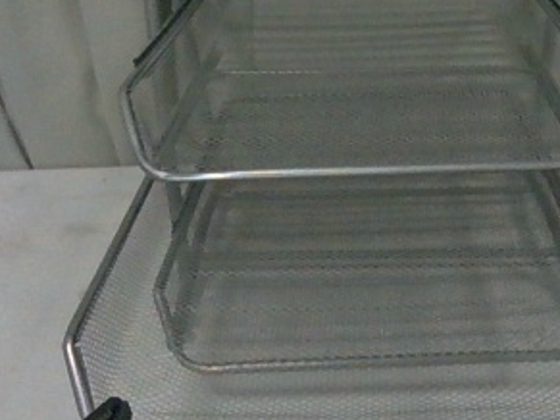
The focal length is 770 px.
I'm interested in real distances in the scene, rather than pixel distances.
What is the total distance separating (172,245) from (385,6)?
1.030 ft

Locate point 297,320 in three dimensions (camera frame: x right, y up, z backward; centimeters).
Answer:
(1.3, -7.9, -54.4)

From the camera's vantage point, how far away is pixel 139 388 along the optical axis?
371 mm

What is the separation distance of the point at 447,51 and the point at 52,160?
39.9 centimetres

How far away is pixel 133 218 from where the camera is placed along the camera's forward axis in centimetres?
43.5

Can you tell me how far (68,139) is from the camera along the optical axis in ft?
2.514

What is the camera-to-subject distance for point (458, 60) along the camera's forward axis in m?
0.694

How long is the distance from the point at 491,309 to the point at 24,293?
353 mm

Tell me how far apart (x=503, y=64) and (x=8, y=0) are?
17.27 inches

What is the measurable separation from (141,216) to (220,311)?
0.139 metres

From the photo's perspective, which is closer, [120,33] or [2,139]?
[120,33]

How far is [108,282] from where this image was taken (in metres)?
0.386

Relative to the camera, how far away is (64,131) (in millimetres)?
762

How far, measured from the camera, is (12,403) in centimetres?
49.8

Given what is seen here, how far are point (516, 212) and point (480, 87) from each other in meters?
0.133

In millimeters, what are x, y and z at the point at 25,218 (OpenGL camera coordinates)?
(-225, -8, -707)

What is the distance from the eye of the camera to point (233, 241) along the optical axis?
64.1 cm

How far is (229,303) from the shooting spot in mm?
569

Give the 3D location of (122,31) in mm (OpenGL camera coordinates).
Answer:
(-135, 154, -683)
